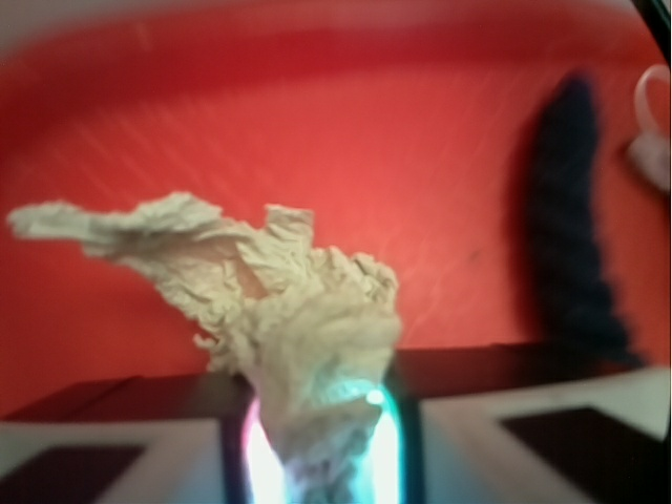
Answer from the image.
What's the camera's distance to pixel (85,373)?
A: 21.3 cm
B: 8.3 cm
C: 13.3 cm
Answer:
B
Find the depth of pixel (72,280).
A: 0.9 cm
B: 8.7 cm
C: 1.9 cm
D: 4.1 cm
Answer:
B
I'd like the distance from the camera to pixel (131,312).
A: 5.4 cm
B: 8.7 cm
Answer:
B
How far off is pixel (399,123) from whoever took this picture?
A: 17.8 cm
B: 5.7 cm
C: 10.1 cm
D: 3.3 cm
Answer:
C
